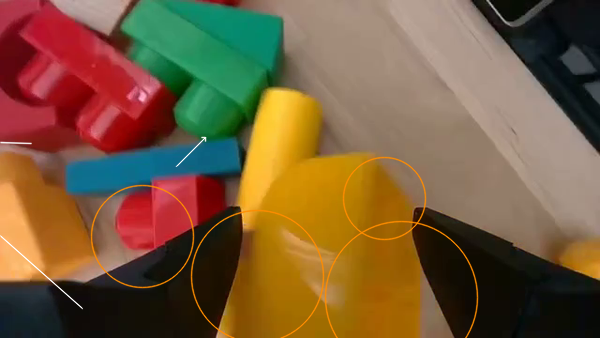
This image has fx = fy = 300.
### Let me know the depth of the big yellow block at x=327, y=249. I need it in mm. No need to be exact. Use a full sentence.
Looking through the camera, the big yellow block at x=327, y=249 is about 89mm away.

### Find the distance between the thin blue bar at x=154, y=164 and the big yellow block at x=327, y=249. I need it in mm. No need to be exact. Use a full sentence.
The direct distance between the thin blue bar at x=154, y=164 and the big yellow block at x=327, y=249 works out to 82mm.

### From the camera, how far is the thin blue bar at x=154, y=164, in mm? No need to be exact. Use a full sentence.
The thin blue bar at x=154, y=164 has a depth from the camera of 125mm.

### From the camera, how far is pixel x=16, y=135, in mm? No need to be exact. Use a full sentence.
Seen from the camera, pixel x=16, y=135 lies at a depth of 124mm.

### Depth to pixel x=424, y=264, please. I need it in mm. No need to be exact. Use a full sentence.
The distance between the camera and pixel x=424, y=264 comes out to 99mm.

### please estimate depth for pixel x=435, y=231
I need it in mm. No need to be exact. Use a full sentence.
The z-distance from the camera to pixel x=435, y=231 is 93mm.

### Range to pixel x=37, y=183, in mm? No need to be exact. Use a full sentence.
The scene depth at pixel x=37, y=183 is 131mm.

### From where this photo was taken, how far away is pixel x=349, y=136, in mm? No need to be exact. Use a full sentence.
Along the camera's viewing axis, pixel x=349, y=136 is 157mm out.

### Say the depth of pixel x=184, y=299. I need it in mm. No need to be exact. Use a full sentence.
The picture puts pixel x=184, y=299 at a depth of 63mm.

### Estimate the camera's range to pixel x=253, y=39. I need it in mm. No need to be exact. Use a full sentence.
From the lens, pixel x=253, y=39 is about 132mm away.

